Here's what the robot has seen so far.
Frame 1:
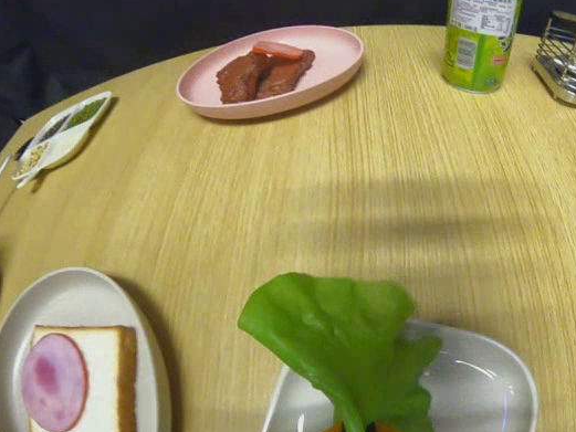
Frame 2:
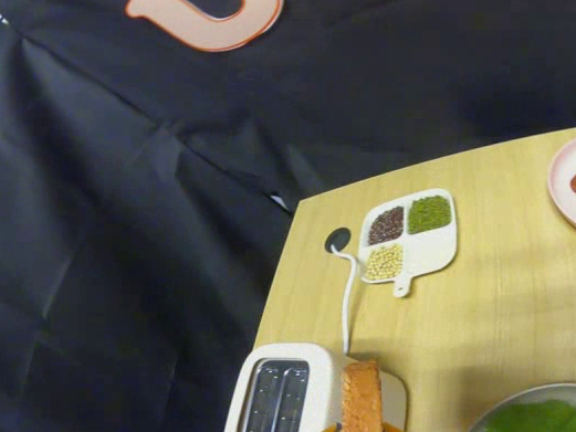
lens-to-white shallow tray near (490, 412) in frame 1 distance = 5 inches
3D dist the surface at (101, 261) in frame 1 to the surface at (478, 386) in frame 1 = 12 inches
